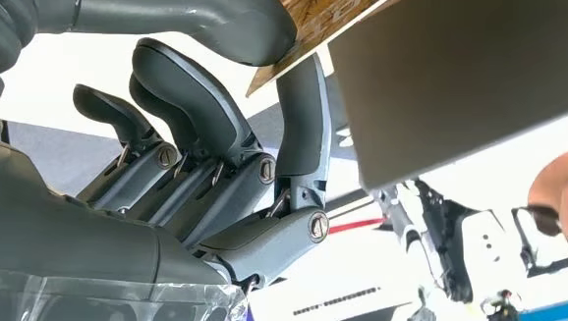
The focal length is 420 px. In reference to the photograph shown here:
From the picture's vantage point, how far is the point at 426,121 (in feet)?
0.86

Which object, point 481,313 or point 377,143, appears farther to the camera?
point 481,313

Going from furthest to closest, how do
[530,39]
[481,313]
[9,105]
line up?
[481,313]
[9,105]
[530,39]

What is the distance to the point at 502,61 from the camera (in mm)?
250

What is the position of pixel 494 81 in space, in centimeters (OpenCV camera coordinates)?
(12.6, -4.7, 24.8)

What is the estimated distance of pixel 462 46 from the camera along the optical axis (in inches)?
10.51

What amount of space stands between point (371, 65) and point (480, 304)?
194.2cm

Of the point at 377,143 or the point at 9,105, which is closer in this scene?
the point at 377,143

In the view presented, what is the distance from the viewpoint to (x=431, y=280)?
1.89 meters

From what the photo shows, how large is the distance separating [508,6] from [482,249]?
1.83 m

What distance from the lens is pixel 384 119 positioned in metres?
0.28

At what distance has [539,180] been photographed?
31.23 inches

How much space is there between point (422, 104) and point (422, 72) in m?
0.02

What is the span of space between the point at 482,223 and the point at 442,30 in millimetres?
1827

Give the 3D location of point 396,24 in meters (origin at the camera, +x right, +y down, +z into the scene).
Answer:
(0.081, -0.098, 0.298)

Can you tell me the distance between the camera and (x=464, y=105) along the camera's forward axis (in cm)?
25.2

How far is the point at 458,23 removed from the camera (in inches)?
10.79

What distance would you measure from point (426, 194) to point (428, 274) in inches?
15.44

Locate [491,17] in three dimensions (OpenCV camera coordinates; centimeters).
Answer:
(13.3, -9.2, 26.4)

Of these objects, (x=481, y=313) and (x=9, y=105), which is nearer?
(x=9, y=105)

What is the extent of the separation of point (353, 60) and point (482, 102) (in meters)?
0.10

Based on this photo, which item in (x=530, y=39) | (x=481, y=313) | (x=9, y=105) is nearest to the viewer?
(x=530, y=39)

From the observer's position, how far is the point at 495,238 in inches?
73.57
